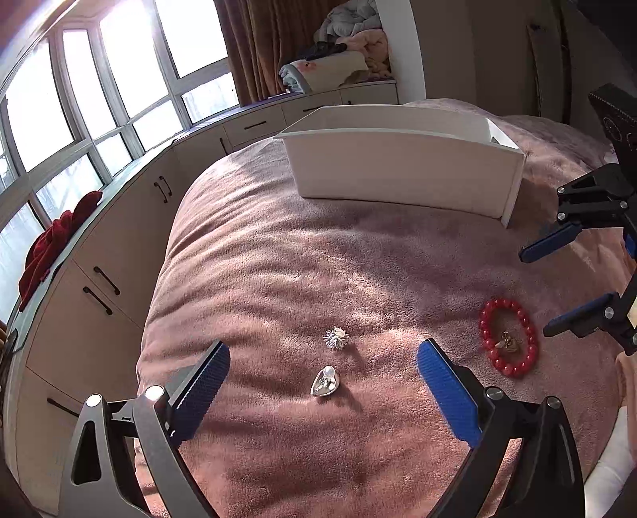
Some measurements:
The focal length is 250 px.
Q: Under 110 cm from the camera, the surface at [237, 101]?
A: no
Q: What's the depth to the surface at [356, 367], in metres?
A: approximately 0.182 m
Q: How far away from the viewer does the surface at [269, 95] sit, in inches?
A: approximately 55.1 in
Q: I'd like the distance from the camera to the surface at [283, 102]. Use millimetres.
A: approximately 1129 mm
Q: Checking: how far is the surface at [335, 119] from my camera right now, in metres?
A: approximately 0.363 m
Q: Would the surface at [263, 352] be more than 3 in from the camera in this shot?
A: yes
